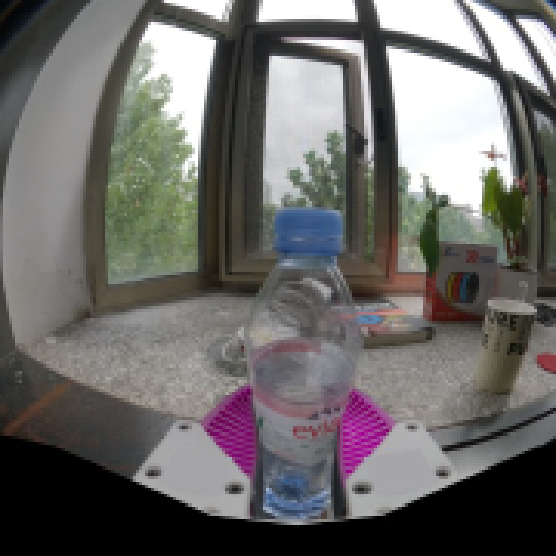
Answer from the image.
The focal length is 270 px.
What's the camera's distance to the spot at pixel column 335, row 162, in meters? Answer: Approximately 0.888 meters.
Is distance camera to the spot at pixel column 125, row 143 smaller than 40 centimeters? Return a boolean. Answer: false
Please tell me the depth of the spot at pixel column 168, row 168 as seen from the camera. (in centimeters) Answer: Approximately 81.6 centimeters.
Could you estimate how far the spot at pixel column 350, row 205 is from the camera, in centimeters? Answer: Depth: 90.8 centimeters.
